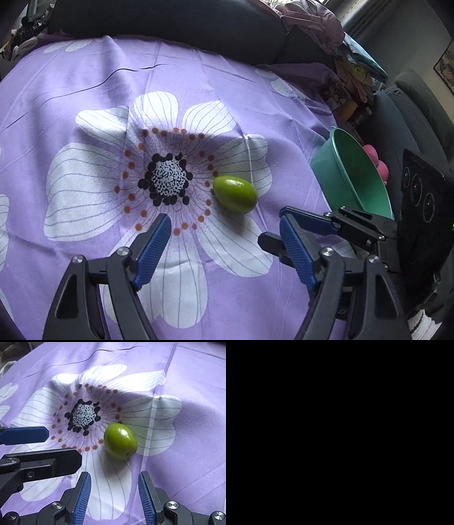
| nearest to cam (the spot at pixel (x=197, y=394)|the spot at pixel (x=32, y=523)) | spot at pixel (x=32, y=523) |
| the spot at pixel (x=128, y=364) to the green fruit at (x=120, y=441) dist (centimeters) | 16.9 |
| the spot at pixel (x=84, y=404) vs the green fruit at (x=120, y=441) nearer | green fruit at (x=120, y=441) |
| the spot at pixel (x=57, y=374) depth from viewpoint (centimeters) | 27.0 |
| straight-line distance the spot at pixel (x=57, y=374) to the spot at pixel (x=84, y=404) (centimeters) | 11.9 |
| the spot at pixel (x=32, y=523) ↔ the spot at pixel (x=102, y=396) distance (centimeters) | 16.7 |
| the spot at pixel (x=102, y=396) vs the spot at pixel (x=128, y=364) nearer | spot at pixel (x=102, y=396) |
